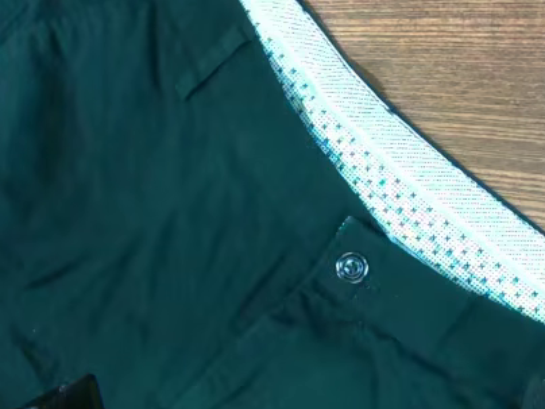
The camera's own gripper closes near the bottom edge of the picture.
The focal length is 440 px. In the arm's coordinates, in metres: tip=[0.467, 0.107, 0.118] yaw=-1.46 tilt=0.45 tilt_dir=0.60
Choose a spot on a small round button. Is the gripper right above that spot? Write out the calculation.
Small round button: at (351, 265)
Where the gripper would land: (379, 300)
Error right in the picture ≈ -0.014 m
Error up in the picture ≈ 0.018 m
Picture right, in the arm's axes = (cos(yaw), sin(yaw)) = (cos(-1.46), sin(-1.46)) = (0.111, -0.994)
Picture up, in the arm's axes = (-sin(yaw), cos(yaw)) = (0.994, 0.111)
Move = error right * picture right + error up * picture up = -0.014 * (0.111, -0.994) + 0.018 * (0.994, 0.111) = (0.016, 0.016) m
Goal = tip + move = (0.467, 0.107) + (0.016, 0.016) = (0.483, 0.123) m
Distance to move = sqrt(0.016^2 + 0.016^2) = 0.023 m
Lined up (within 0.02 m)? 0.023 >= 0.02, so no
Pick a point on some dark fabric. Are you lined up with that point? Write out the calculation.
Dark fabric: at (132, 215)
Where the gripper would land: (379, 300)
Error right in the picture ≈ -0.141 m
Error up in the picture ≈ 0.043 m
Picture right, in the arm's axes = (cos(yaw), sin(yaw)) = (cos(-1.46), sin(-1.46)) = (0.111, -0.994)
Picture up, in the arm's axes = (-sin(yaw), cos(yaw)) = (0.994, 0.111)
Move = error right * picture right + error up * picture up = -0.141 * (0.111, -0.994) + 0.043 * (0.994, 0.111) = (0.027, 0.145) m
Goal = tip + move = (0.467, 0.107) + (0.027, 0.145) = (0.494, 0.252) m
Distance to move = sqrt(0.027^2 + 0.145^2) = 0.147 m
Lined up (within 0.02 m)? 0.147 >= 0.02, so no
